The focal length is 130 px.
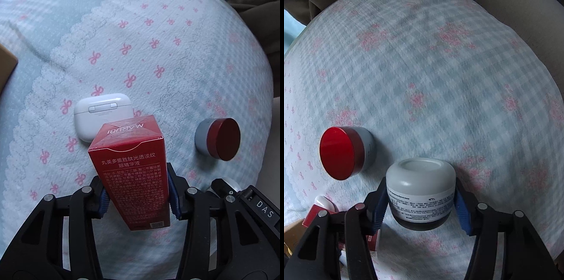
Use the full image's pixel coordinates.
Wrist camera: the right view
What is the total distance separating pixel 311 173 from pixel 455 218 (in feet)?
0.753

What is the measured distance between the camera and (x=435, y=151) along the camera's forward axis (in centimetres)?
12.4

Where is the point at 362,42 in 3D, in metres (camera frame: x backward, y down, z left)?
(-0.128, -0.135, 0.082)

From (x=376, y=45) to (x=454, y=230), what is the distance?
0.808 feet

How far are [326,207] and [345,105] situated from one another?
15.7cm

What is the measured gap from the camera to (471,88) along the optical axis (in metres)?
0.116

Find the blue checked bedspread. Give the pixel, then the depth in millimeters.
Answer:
[441,86], 119 millimeters

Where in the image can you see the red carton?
[311, 215]

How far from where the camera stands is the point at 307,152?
0.152 meters

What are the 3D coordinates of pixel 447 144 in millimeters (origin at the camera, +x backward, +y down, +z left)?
(-122, 4, -22)

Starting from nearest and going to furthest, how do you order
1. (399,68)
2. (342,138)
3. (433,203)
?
(433,203), (342,138), (399,68)

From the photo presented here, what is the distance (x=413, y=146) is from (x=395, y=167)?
0.126 feet

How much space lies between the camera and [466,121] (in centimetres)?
11.7

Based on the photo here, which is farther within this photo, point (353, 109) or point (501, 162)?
point (353, 109)

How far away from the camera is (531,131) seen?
0.352 ft

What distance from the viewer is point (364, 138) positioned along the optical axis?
0.121m

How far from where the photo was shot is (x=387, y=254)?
145 mm

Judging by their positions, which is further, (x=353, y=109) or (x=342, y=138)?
(x=353, y=109)

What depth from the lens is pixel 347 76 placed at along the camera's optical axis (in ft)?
0.438

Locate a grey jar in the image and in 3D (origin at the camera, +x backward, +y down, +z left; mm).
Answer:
(420, 187), at (-76, 29, 2)
